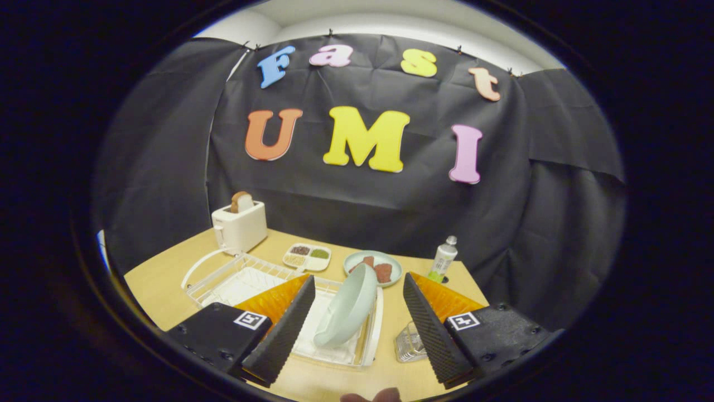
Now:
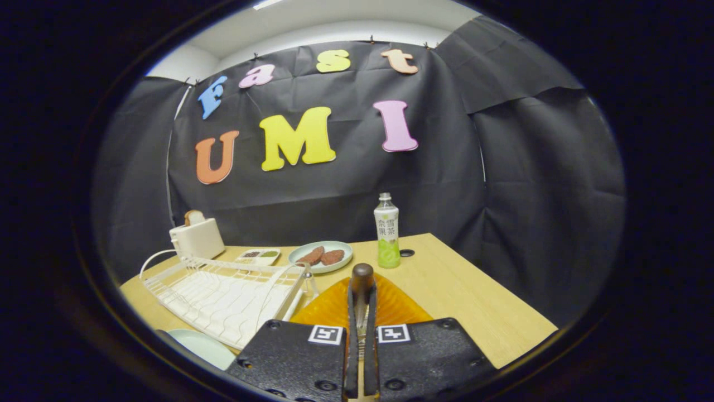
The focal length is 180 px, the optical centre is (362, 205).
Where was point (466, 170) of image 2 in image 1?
[507, 211]
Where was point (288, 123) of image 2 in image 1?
[362, 120]
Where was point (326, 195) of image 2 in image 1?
[383, 204]
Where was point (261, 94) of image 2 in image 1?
[335, 78]
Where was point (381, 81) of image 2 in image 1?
[463, 101]
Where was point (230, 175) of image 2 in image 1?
[285, 156]
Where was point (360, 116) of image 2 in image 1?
[436, 133]
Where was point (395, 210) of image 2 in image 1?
[455, 253]
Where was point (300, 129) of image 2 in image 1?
[373, 131]
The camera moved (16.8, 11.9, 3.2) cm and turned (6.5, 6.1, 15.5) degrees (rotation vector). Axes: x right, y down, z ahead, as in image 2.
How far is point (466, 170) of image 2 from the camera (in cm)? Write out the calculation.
In image 1: (507, 211)
Lens distortion: too large to triangulate
Depth by eye ~ 74.8 cm
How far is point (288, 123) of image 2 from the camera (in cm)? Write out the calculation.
In image 1: (362, 120)
Lens distortion: too large to triangulate
Depth by eye ~ 71.3 cm
